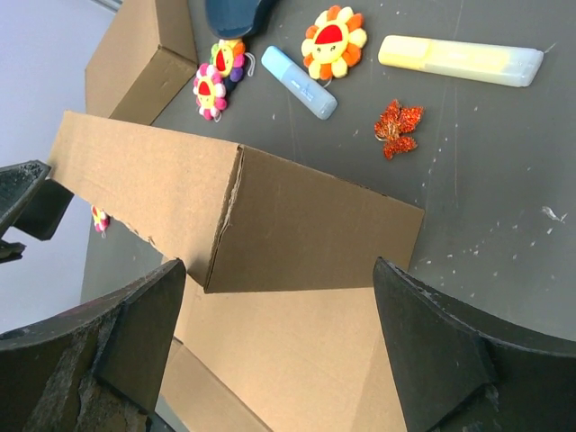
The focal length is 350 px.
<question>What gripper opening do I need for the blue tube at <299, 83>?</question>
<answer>2.4 centimeters</answer>
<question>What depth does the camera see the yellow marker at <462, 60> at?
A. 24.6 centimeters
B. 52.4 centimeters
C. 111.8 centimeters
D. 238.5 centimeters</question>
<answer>A</answer>
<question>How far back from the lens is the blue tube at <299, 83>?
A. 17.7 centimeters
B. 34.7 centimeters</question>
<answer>B</answer>
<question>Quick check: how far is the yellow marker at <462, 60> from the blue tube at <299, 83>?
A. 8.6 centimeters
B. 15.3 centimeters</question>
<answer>B</answer>
